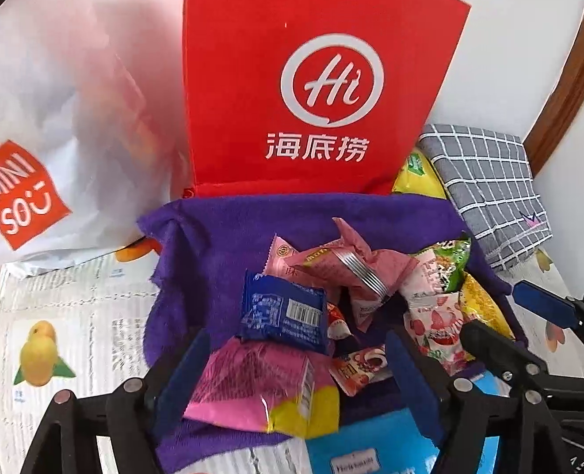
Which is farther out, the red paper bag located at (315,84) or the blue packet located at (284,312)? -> The red paper bag
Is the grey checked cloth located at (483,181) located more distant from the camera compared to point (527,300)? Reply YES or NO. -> YES
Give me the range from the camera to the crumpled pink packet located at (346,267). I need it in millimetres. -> About 191 millimetres
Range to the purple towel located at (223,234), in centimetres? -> About 26.0 centimetres
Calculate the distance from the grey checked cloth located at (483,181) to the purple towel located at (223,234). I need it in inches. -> About 15.4 inches
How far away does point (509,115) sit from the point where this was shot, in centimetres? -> About 37.4 centimetres
